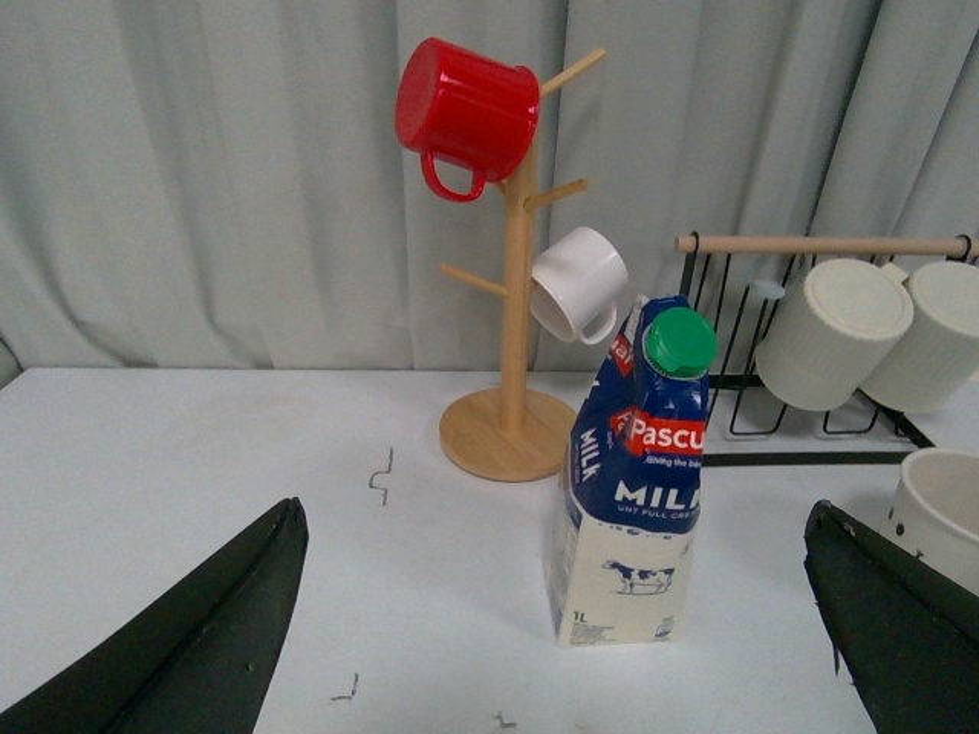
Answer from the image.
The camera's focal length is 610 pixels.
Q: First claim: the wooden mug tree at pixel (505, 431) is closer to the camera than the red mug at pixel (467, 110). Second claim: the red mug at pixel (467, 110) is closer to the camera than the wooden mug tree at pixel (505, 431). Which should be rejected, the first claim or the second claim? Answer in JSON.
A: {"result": "the first claim"}
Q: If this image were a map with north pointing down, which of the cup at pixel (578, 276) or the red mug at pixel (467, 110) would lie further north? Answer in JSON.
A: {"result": "the cup"}
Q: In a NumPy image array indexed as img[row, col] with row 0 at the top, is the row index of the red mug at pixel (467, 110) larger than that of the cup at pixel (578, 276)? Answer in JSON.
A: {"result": "no"}
